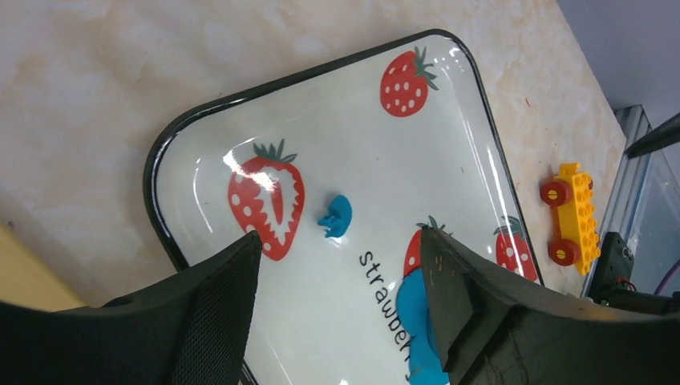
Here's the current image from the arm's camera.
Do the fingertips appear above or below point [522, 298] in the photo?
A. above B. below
A.
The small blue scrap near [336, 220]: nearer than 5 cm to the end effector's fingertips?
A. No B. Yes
A.
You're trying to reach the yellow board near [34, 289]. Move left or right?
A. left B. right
A.
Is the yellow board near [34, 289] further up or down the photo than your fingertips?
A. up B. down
B.
